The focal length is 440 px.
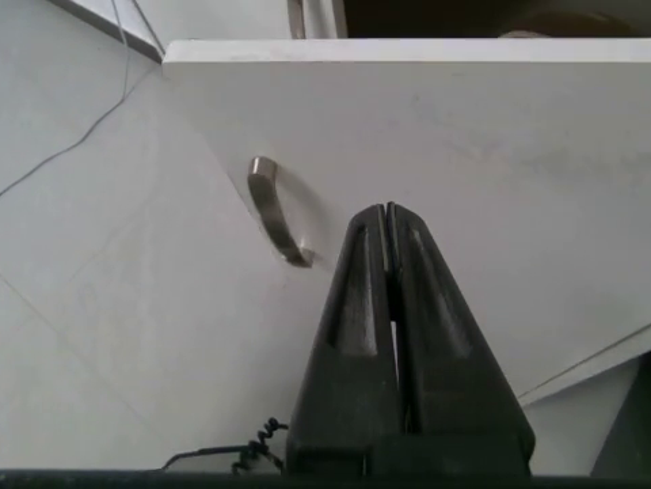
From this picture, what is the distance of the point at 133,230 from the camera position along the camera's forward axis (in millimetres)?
1225

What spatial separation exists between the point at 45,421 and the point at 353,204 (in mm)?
1119

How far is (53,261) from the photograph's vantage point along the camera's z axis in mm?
1229

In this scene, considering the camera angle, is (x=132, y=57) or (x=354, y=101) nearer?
(x=354, y=101)

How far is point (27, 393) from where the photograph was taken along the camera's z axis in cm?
108.9

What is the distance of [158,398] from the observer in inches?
40.66

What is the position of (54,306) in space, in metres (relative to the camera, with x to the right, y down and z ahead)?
(-0.679, 0.156, 1.171)

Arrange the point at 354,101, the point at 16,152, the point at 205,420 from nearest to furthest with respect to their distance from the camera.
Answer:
the point at 354,101 < the point at 205,420 < the point at 16,152

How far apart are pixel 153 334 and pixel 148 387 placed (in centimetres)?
12.2

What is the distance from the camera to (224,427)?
38.77 inches

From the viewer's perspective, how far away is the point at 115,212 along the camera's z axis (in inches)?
49.51

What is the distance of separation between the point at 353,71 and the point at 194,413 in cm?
99.9

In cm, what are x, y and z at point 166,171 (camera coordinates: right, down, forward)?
(-44.3, -20.4, 128.2)

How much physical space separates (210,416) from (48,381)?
415mm

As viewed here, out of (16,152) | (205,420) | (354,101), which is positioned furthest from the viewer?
(16,152)

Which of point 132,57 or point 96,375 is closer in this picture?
point 96,375

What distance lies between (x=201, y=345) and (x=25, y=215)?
681 mm

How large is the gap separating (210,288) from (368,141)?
98.5 cm

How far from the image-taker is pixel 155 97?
4.602 ft

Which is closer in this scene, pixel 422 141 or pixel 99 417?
pixel 422 141

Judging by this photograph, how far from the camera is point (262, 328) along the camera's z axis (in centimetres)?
105.6

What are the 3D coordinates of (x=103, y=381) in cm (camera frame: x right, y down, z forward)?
(-51.1, 31.6, 107.0)

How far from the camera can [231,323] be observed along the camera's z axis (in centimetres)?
107.4
